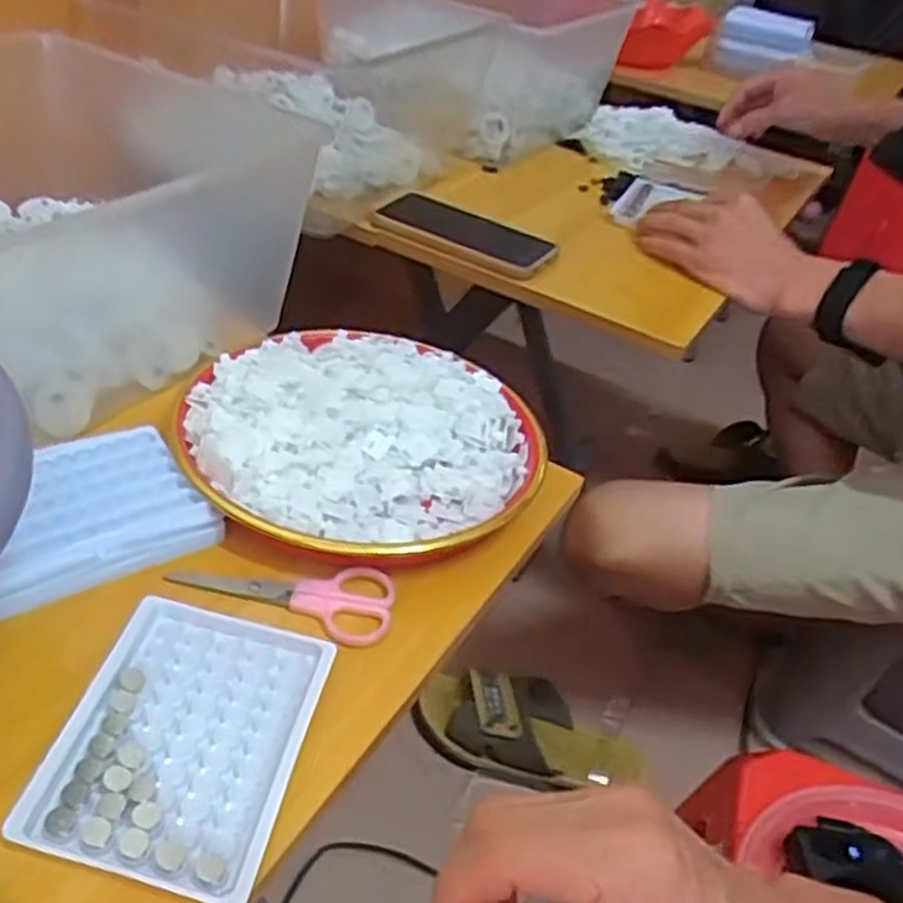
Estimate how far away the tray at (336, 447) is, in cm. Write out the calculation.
Endpoints: (177, 403), (536, 491)
Actual span ≈ 22.3 cm
Apparent span = sqrt((536 - 177)^2 + (491 - 403)^2) = 370 px
Focal length ≈ 840 px
Distance = focal length * actual span / apparent span = 840 * 22.3 / 370 = 50.6 cm
